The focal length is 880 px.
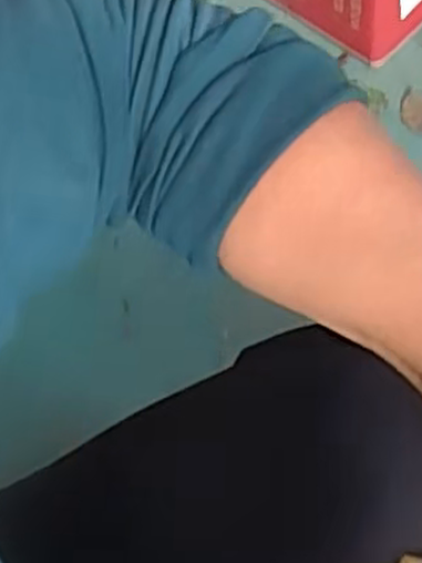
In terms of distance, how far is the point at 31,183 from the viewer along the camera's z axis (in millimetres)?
263

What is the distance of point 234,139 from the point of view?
29.0cm

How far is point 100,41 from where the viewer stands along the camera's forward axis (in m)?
0.291

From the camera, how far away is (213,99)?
0.286 metres

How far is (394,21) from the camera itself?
989 mm

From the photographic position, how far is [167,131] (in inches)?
11.55

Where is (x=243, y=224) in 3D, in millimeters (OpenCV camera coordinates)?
(11, -19, 291)

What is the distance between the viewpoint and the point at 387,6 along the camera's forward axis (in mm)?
957

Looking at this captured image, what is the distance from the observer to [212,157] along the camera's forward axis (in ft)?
0.964

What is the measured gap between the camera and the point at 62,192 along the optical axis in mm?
271
